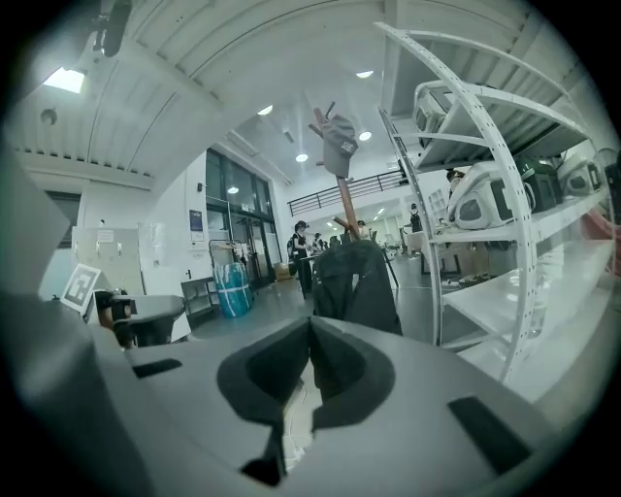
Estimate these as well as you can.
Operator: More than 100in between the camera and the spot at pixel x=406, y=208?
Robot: Yes.
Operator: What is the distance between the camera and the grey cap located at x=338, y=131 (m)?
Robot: 0.423m.
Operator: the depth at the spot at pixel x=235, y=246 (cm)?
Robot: 370.8cm.
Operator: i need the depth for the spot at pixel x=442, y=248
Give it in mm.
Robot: 1517mm.
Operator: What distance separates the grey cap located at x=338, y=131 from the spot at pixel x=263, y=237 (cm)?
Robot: 483.9cm.
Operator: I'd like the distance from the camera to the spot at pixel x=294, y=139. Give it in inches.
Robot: 167.2in.
